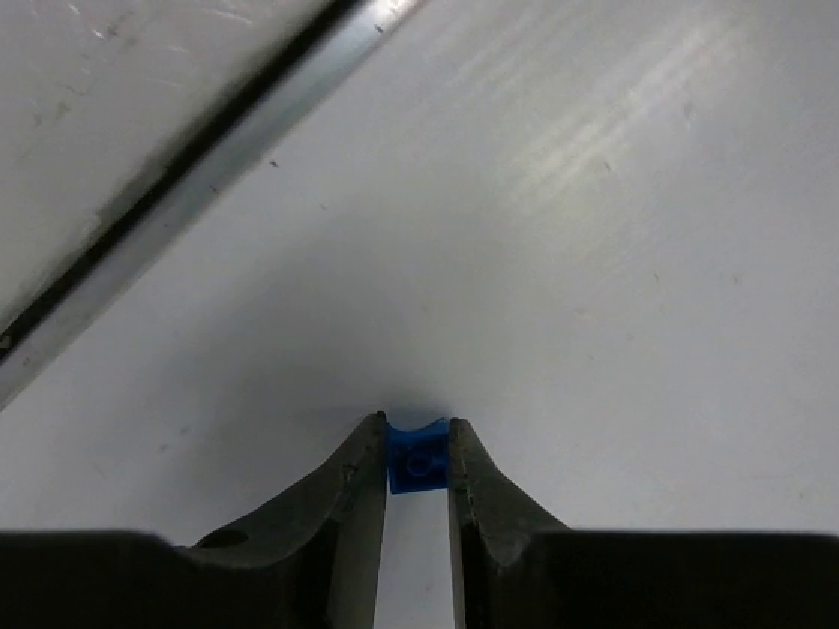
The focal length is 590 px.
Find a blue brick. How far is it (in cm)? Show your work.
Location: (419, 464)
Edge pixels: (417, 429), (420, 490)
Size in pixels = sqrt((420 - 417)^2 + (490 - 429)^2) = 61 px
Physical size: about 1.6 cm
Depth = focal length * physical size / size in pixels = 590 * 1.6 / 61 = 15.5 cm
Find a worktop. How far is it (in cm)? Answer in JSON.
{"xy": [667, 225], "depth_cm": 14.1}
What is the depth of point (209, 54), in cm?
11.6
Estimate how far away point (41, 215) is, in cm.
12.4
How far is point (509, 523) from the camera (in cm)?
8.1
